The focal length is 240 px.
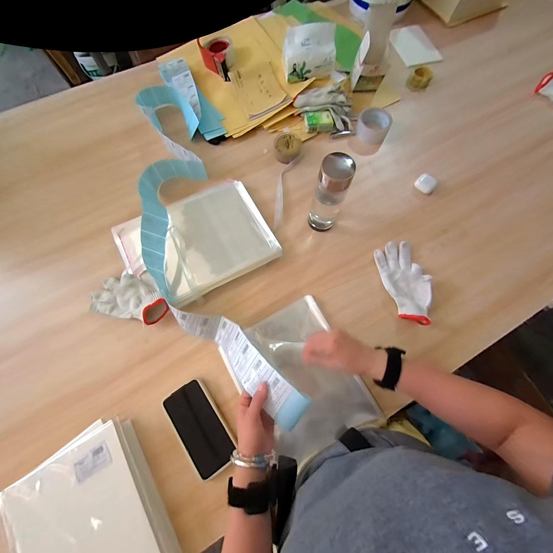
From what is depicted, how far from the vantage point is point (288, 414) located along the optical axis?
1.225 ft

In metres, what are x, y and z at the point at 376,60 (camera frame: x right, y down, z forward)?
(0.282, -0.610, 0.686)

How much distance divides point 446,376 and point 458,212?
1.544ft

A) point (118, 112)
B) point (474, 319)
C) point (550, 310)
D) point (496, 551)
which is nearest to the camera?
point (496, 551)

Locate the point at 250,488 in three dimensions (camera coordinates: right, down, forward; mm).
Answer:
(-36, 293, 336)

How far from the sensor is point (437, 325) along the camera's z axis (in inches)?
21.60

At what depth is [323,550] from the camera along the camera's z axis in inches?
8.28

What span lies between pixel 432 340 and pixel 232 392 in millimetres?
438

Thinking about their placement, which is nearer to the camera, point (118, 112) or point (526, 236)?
point (526, 236)

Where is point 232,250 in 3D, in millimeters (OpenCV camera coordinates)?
(-106, -64, 591)

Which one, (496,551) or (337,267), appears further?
(337,267)

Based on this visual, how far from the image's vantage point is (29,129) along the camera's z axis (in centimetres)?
61.5

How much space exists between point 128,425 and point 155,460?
3.26 inches

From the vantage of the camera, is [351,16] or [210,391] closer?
[210,391]

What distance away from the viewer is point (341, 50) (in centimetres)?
81.1

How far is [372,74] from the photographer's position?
704 mm

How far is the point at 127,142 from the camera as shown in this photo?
2.218 feet

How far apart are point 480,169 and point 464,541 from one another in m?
0.818

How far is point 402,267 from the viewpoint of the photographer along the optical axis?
0.569m

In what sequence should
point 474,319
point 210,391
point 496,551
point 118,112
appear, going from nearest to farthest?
point 496,551, point 210,391, point 474,319, point 118,112

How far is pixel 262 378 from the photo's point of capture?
0.398 meters

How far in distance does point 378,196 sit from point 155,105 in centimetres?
70.2

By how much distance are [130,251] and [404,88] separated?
952 mm
